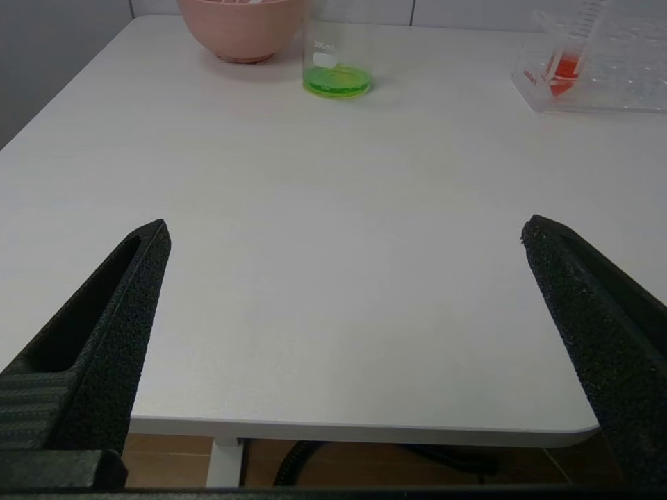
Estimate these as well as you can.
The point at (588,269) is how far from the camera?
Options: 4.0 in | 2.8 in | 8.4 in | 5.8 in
4.0 in
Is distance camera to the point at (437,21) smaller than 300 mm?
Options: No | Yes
No
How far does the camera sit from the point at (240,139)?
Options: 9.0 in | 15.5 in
15.5 in
